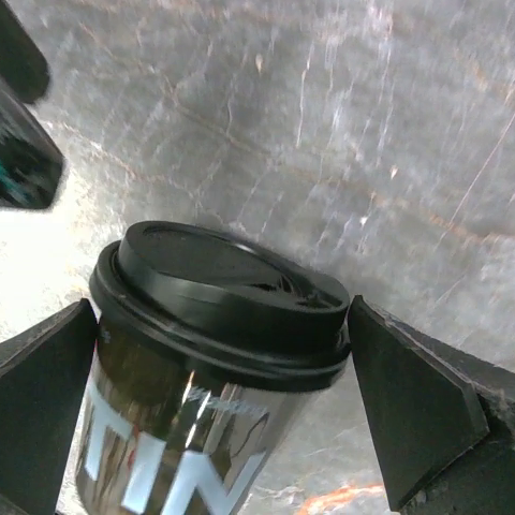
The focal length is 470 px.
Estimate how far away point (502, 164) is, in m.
0.196
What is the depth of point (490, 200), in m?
0.198
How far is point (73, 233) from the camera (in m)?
0.205
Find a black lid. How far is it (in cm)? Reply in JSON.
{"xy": [243, 313], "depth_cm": 12.5}
